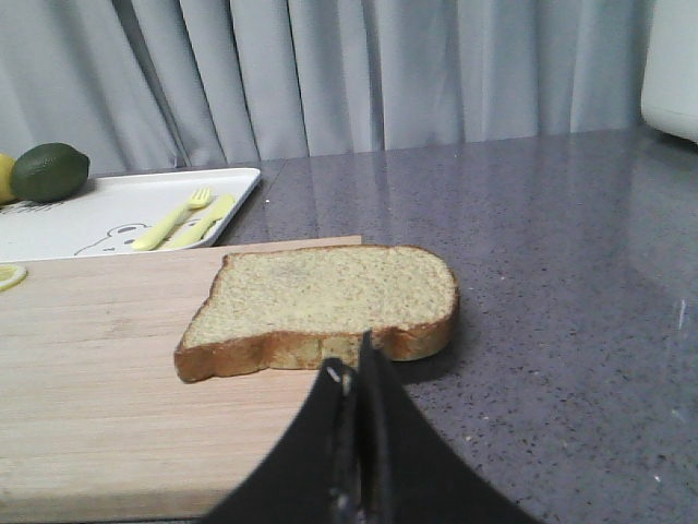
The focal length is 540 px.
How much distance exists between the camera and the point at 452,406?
0.819 feet

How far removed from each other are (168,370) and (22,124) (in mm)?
663

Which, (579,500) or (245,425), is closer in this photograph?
(579,500)

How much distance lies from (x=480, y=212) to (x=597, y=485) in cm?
31.4

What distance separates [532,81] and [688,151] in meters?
0.207

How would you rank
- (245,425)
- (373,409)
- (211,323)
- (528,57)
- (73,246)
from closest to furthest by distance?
(373,409), (245,425), (211,323), (73,246), (528,57)

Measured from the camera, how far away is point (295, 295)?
294 mm

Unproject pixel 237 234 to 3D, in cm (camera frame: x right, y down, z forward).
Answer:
(-10.1, -1.4, 49.8)

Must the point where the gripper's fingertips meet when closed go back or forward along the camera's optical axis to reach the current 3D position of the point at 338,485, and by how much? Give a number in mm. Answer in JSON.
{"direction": "back", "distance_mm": 47}

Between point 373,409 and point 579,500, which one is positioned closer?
point 373,409

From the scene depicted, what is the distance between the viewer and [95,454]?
0.221m

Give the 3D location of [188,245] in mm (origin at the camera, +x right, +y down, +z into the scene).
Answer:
(-134, -4, 457)

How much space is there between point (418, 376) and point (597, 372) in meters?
0.086

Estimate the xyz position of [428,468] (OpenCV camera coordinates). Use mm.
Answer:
(11, 29, 72)

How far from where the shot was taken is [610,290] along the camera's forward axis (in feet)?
1.098

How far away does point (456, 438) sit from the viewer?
0.758 feet

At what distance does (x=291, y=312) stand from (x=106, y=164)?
0.624m

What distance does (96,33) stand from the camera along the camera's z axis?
0.710m

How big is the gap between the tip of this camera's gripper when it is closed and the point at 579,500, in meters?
0.129

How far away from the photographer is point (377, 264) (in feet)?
1.056

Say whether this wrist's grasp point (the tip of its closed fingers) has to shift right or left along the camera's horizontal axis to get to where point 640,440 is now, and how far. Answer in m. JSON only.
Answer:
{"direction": "right", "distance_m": 0.117}

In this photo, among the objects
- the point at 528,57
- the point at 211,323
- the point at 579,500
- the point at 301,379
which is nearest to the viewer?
the point at 579,500

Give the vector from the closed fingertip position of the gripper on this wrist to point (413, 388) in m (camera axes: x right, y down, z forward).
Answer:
(0.031, 0.036, 0.148)

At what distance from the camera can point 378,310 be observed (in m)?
0.271

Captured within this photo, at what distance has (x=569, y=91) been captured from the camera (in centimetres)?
71.7

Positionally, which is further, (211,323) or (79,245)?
(79,245)

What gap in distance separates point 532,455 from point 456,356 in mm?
75
